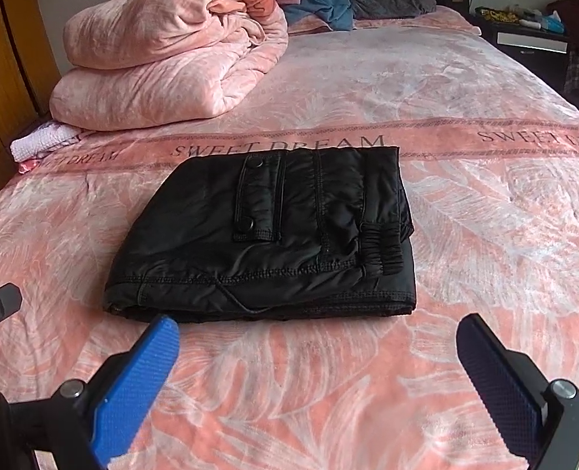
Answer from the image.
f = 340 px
Could you check which is nearer to the camera, point (528, 252) or point (164, 45)?
point (528, 252)
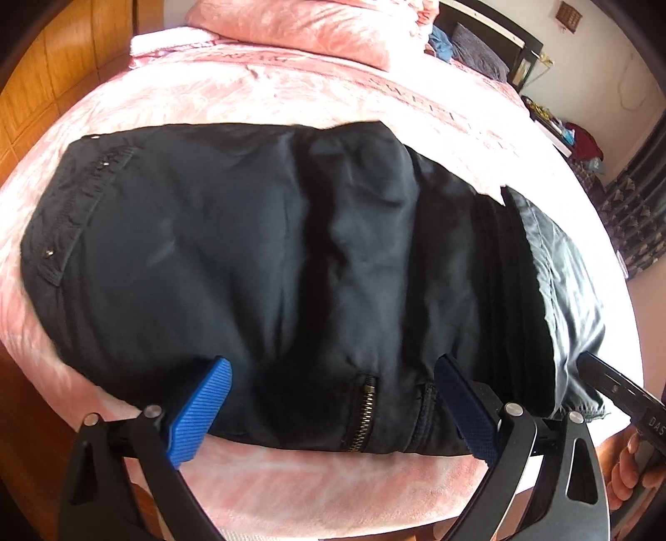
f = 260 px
Could you check which is nearer to the camera, point (306, 208) or point (238, 478)?
point (238, 478)
